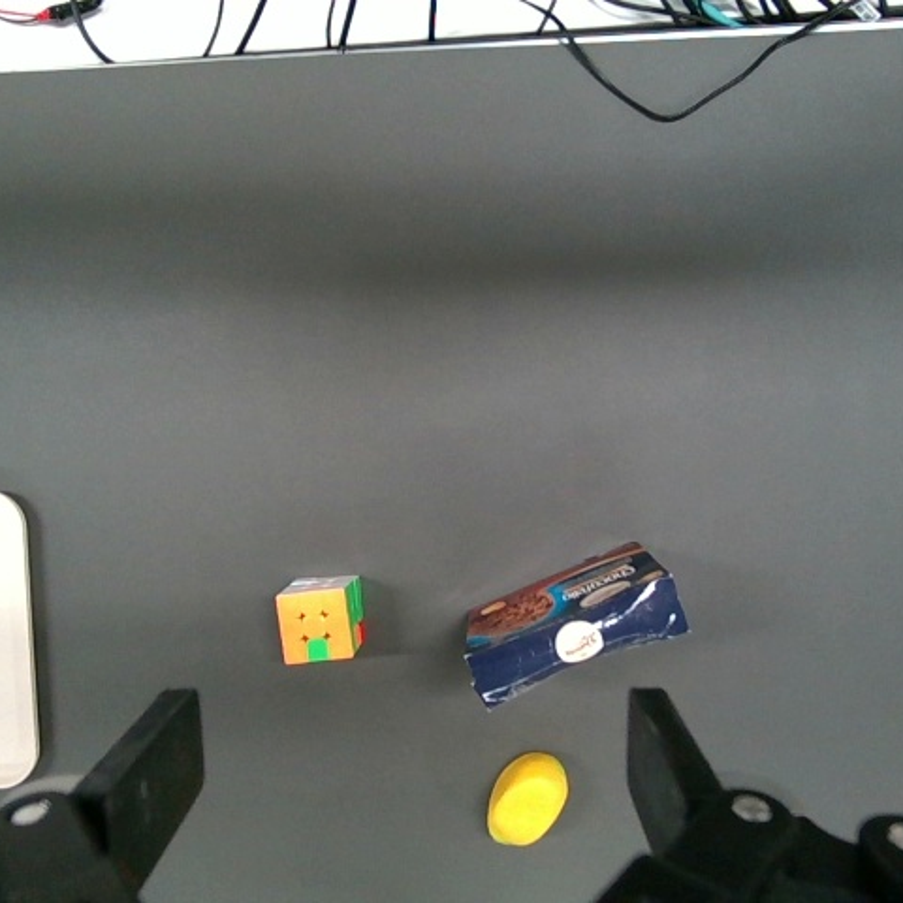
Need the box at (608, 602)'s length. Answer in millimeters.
Approximately 158 mm.

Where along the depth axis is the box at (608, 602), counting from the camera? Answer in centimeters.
Estimated at 53.3 cm.

